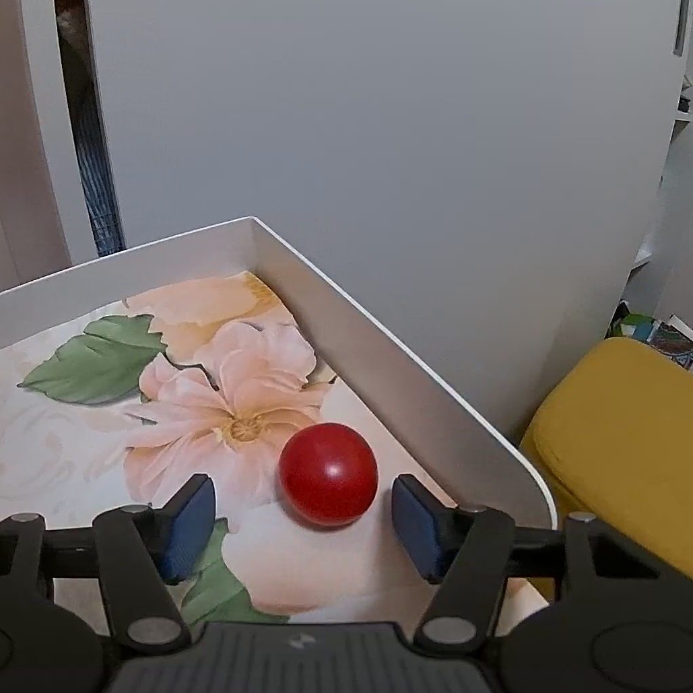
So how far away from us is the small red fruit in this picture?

I'd say 5.9 inches.

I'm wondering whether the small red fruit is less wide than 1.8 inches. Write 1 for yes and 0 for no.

1

